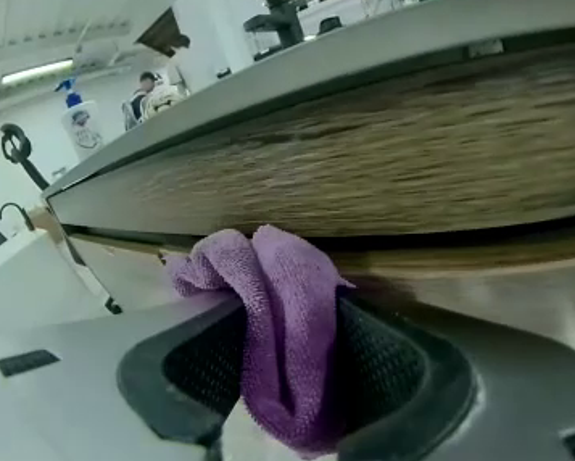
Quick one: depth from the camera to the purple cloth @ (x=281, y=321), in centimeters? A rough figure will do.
The purple cloth @ (x=281, y=321) sits about 10cm away.
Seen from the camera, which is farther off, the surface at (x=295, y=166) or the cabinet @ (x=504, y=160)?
The surface at (x=295, y=166) is further.
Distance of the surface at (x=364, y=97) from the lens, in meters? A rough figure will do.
It's 0.06m away.
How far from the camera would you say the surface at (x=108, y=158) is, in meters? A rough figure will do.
Around 0.13m.
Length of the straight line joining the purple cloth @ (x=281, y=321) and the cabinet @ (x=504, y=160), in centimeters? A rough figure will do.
They're about 10cm apart.
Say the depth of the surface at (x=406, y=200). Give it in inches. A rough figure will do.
The camera is 3in from the surface at (x=406, y=200).
